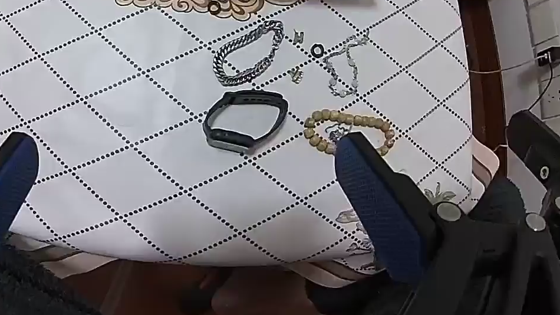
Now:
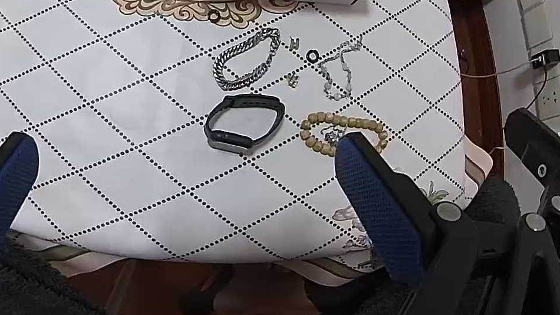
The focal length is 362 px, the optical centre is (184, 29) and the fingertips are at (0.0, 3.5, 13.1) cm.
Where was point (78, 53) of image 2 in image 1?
[72, 46]
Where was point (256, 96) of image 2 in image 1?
[257, 92]
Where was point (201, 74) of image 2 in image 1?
[201, 69]
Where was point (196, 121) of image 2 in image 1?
[194, 118]
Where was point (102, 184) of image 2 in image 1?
[95, 183]
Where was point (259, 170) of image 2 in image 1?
[260, 170]
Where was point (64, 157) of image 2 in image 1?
[57, 155]
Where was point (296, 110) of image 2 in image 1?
[300, 107]
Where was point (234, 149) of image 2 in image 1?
[234, 148]
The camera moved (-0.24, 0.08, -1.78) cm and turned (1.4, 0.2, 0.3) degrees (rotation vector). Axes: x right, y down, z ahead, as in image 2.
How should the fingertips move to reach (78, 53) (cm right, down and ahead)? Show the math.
Same point in image 1: (72, 46)
Lens distortion: small
Without the rotation = (72, 46) rotated by (-1.4, -0.2, -0.3) degrees = (71, 55)
Disparity in x = 71 - 78 = -7 px, too small to triangulate
Estimated depth ≈ 36.0 cm
Right of the camera ≈ -10.8 cm
Down from the camera ≈ 2.5 cm
Offset = (right, down, depth) - fingertips = (-10.8, 2.5, 36.0) - (0.0, 3.5, 13.1) = (-10.8, -1.0, 22.9) cm
Between the fingers? no
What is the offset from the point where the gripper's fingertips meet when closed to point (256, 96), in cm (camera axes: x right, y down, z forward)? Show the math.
Same point in image 1: (257, 92)
Lens distortion: small
Without the rotation = (257, 92) rotated by (-1.4, -0.2, -0.3) degrees = (256, 101)
Disparity in y = 101 - 96 = 5 px, too small to triangulate
Estimated depth ≈ 33.5 cm
Right of the camera ≈ 6.8 cm
Down from the camera ≈ 6.4 cm
Offset = (right, down, depth) - fingertips = (6.8, 6.4, 33.5) - (0.0, 3.5, 13.1) = (6.8, 2.9, 20.4) cm
Between the fingers? no
